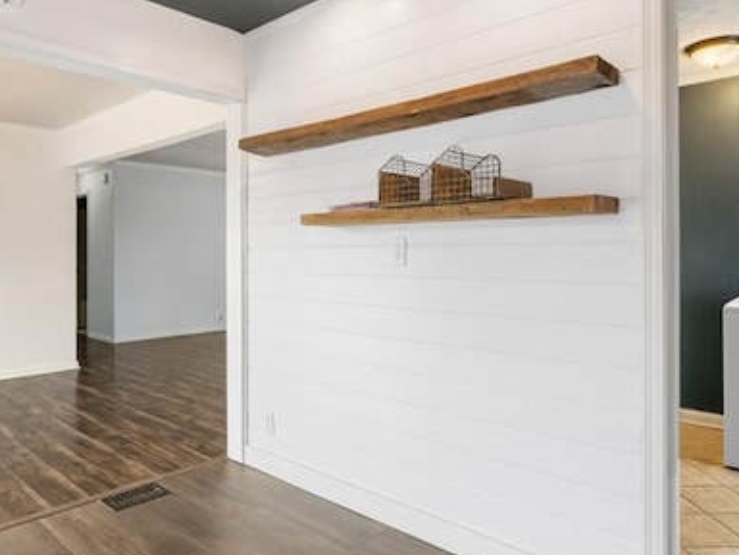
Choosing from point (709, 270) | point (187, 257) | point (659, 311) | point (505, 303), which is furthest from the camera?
point (187, 257)

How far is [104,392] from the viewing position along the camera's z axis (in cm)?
546

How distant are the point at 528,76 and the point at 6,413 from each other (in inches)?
190

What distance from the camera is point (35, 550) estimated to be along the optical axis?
2536 mm

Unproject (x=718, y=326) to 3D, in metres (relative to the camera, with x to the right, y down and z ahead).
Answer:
(2.56, 0.35, 4.32)

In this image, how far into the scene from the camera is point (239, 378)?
11.9ft

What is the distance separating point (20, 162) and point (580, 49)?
5.99 m

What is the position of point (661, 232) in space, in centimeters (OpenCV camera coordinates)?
(99, -16, 198)

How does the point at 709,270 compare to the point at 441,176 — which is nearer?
the point at 441,176

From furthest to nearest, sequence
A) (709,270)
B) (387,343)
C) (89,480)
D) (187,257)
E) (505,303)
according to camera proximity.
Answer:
(187,257)
(709,270)
(89,480)
(387,343)
(505,303)

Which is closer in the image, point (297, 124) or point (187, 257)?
point (297, 124)

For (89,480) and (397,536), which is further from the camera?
(89,480)

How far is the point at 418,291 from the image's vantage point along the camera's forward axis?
105 inches

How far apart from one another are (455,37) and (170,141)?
3.04 m

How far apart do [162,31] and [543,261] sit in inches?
93.7

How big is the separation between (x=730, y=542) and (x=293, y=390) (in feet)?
7.30

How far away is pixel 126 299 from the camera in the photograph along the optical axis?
8.33 metres

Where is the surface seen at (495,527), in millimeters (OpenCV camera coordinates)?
(518, 1026, 2435)

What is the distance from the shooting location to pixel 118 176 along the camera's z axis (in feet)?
26.8

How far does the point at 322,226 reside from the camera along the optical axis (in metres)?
3.02

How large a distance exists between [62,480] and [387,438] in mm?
1971

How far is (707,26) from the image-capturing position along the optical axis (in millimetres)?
3343

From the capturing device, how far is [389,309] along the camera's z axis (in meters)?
2.79
